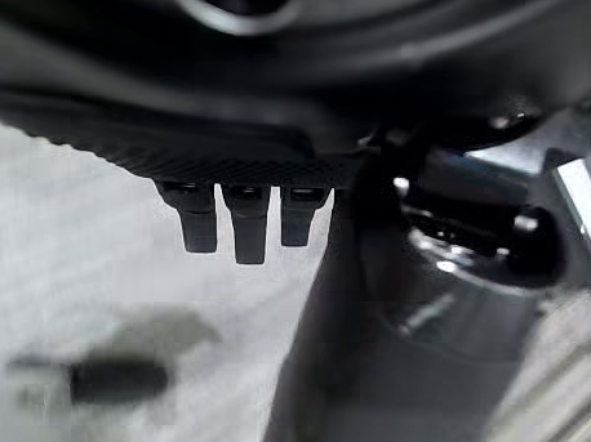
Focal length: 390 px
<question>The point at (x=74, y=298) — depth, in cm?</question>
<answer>Looks like 53.5 cm.</answer>
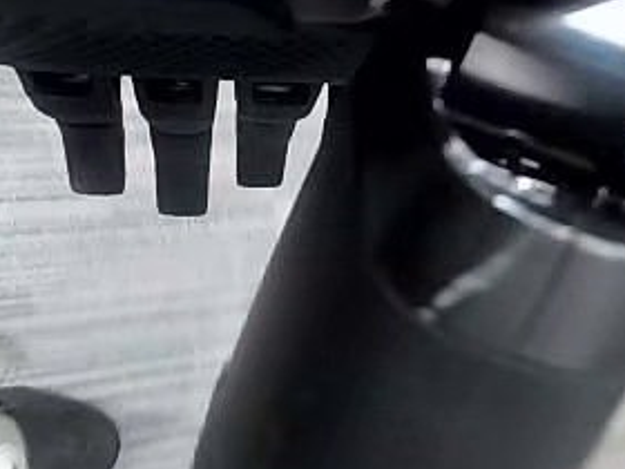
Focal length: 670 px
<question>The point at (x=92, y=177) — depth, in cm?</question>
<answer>Looks like 16.5 cm.</answer>
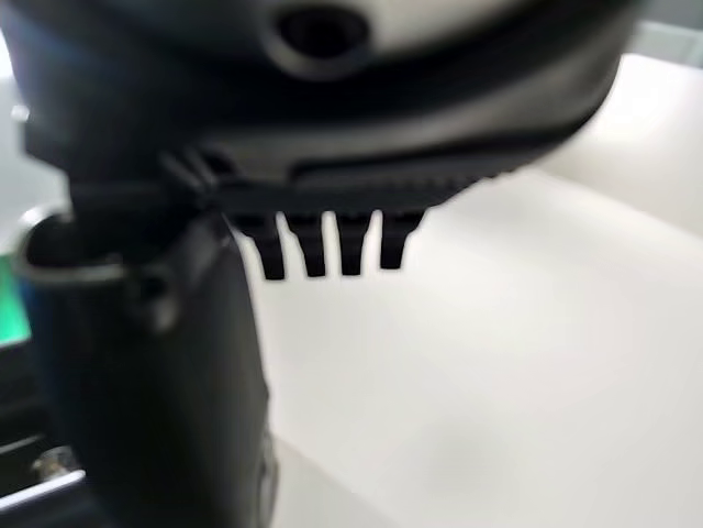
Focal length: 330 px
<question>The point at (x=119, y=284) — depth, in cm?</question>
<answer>Looks like 5.8 cm.</answer>
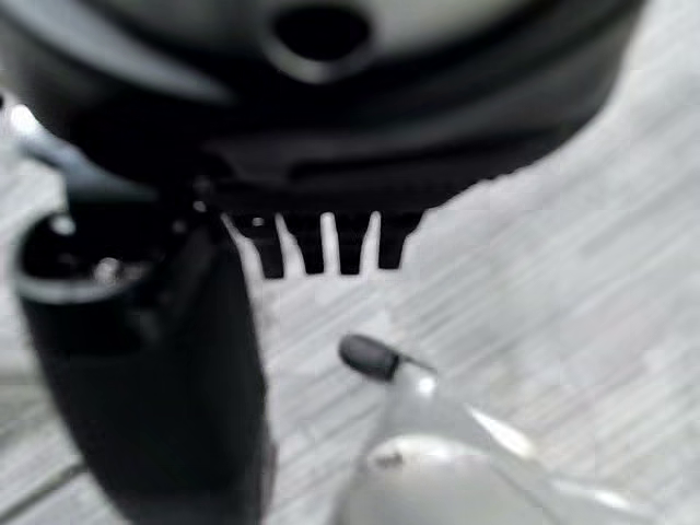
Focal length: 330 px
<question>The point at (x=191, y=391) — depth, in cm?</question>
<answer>Looks like 6.2 cm.</answer>
